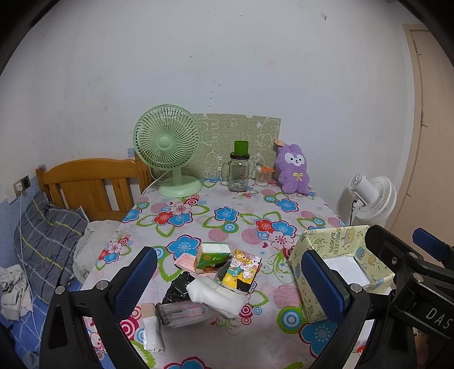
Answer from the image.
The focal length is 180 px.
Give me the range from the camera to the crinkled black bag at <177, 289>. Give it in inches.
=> 10.1in, roughly.
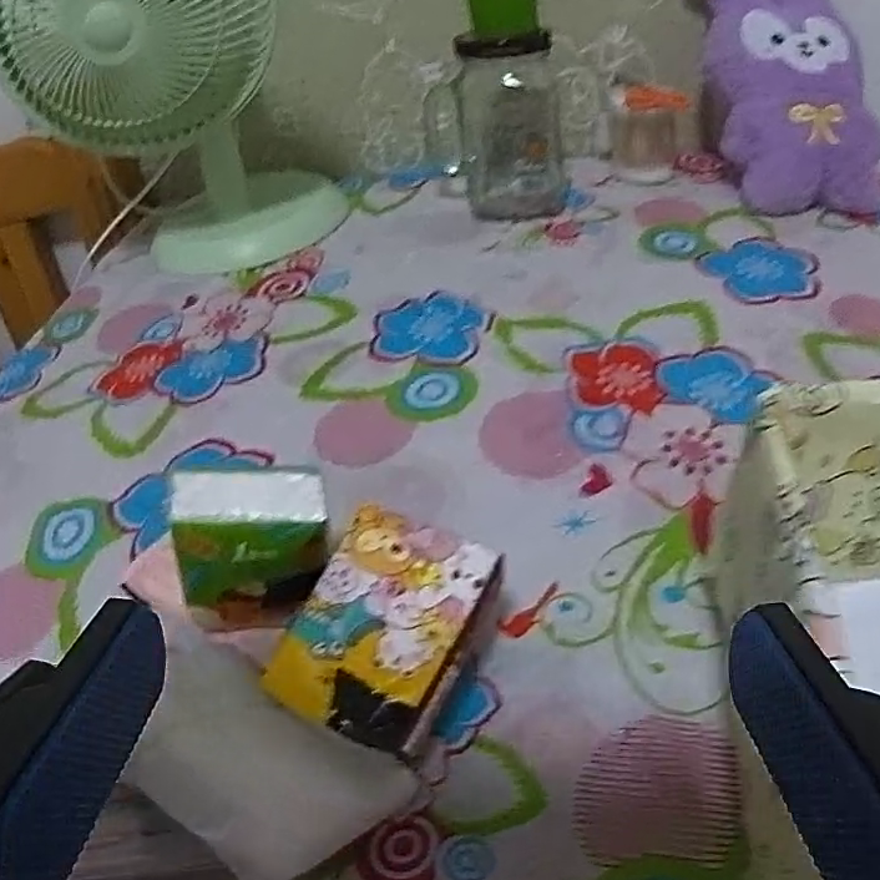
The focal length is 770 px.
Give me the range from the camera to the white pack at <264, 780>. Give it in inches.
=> 7.5in, roughly.
